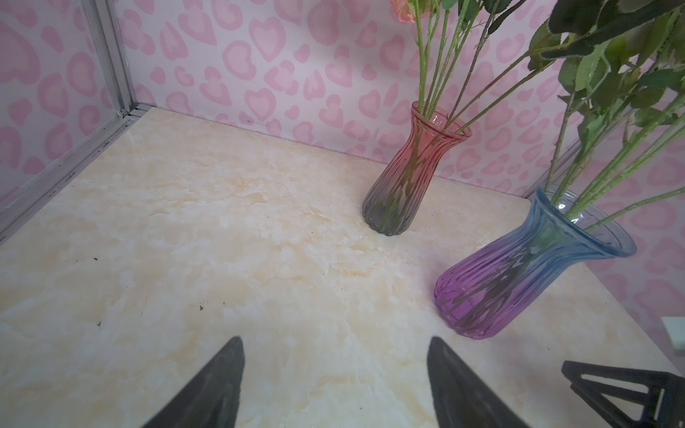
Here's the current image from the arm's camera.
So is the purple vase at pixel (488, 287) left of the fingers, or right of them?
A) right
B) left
A
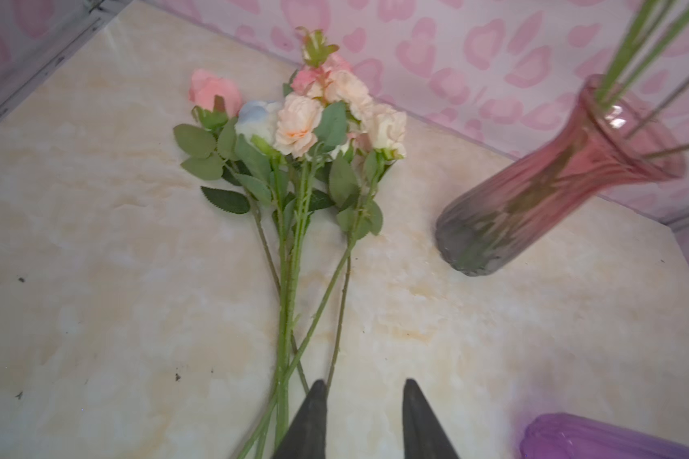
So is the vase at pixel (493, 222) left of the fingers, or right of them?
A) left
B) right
B
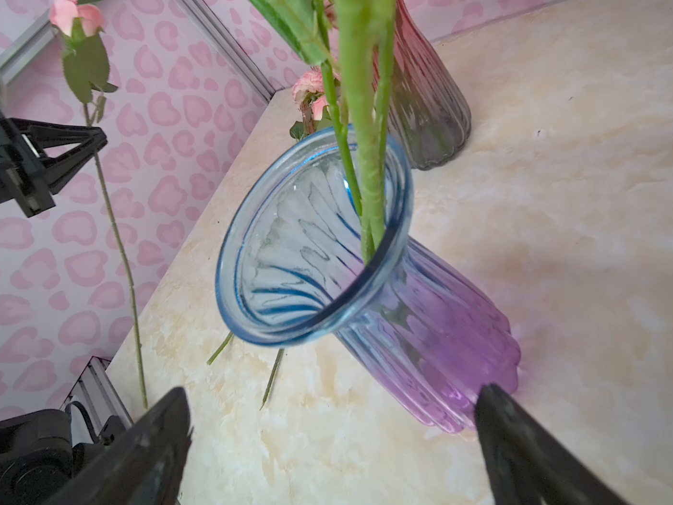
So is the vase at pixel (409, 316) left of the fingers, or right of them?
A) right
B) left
A
